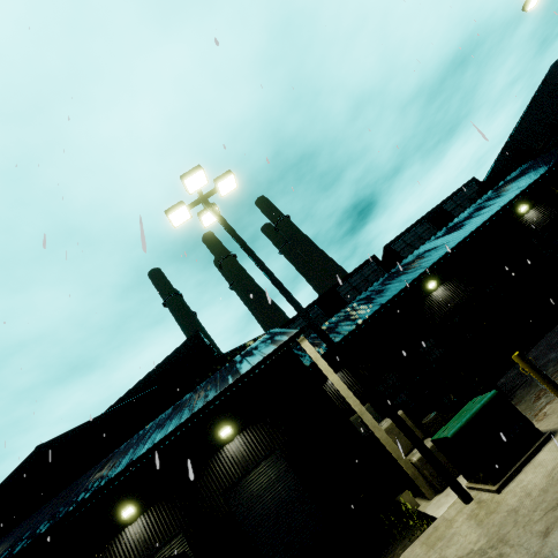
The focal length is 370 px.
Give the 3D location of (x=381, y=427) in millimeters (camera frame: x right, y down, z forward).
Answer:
(3162, 4613, 12245)

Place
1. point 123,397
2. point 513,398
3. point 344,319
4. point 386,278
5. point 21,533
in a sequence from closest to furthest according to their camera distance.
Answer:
point 513,398, point 21,533, point 123,397, point 344,319, point 386,278

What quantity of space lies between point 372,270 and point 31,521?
25200 mm

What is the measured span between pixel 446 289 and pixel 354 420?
10.6 m

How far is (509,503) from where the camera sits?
628cm

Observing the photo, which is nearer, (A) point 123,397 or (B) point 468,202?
(A) point 123,397

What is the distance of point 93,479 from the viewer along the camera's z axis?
1334 centimetres

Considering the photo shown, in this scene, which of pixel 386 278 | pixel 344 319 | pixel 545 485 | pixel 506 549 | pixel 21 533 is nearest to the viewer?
pixel 506 549

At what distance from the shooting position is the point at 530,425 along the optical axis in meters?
7.30

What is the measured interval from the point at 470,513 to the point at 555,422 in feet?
8.02

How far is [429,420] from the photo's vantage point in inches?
488

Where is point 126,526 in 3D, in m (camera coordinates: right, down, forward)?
(-6.44, 10.23, 15.81)

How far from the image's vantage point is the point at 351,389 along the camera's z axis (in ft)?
76.4

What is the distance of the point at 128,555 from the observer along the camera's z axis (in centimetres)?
1539

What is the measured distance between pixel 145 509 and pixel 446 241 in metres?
20.7

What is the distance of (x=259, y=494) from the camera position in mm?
16179

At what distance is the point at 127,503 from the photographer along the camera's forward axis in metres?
16.2

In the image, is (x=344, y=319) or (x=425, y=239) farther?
(x=425, y=239)

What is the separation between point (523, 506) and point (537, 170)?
944 inches

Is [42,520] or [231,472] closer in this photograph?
[42,520]

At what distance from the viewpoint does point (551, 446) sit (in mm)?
6848

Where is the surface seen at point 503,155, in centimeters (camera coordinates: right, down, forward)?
(1815, -1025, 3056)

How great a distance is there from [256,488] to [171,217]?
1219 centimetres
